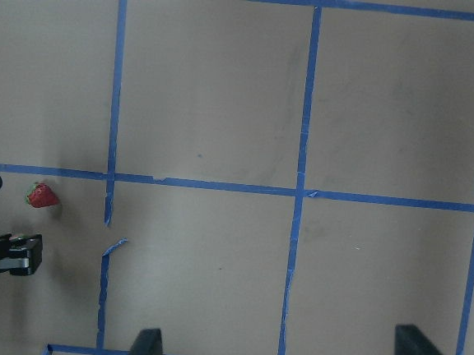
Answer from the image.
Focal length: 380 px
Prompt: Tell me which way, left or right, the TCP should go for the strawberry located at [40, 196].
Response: left

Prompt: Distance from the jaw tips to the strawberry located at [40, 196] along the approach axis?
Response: 0.307 m

